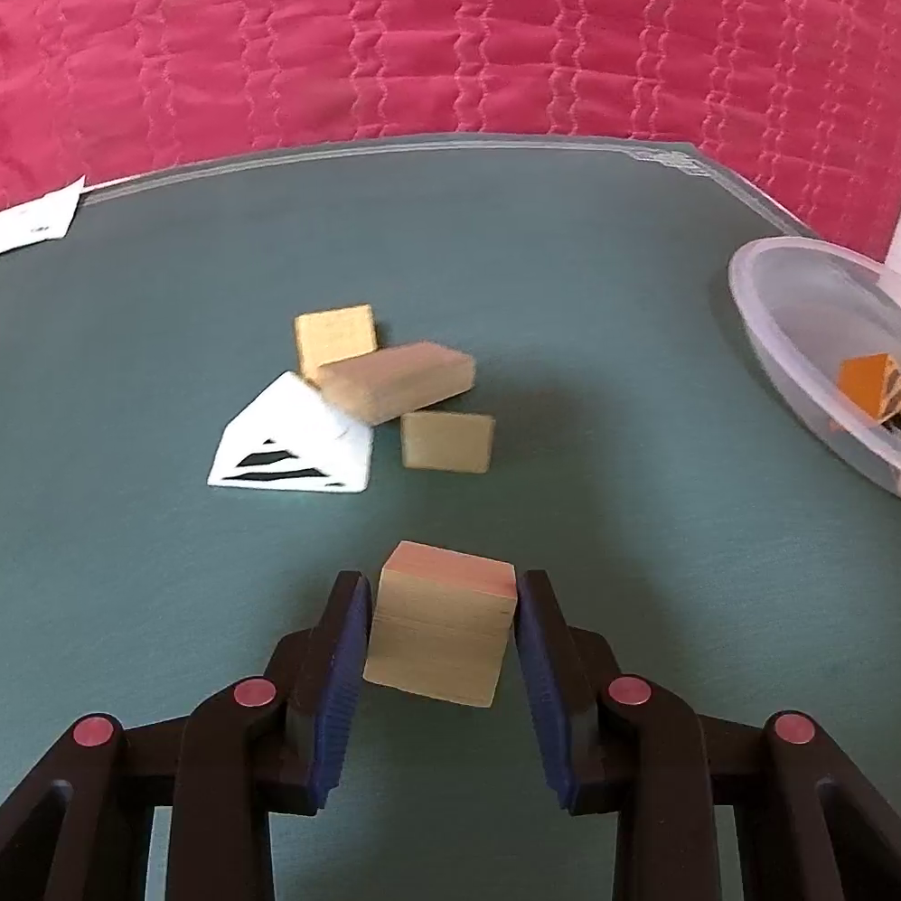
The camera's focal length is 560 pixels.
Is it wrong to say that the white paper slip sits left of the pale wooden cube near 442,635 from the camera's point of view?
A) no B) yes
A
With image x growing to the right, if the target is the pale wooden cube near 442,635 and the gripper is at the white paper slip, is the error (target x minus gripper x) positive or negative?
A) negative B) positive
B
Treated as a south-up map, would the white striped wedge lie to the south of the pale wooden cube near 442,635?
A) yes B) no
A
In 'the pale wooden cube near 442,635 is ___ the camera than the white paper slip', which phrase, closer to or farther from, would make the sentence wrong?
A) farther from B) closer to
A
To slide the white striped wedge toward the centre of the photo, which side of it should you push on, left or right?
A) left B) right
A
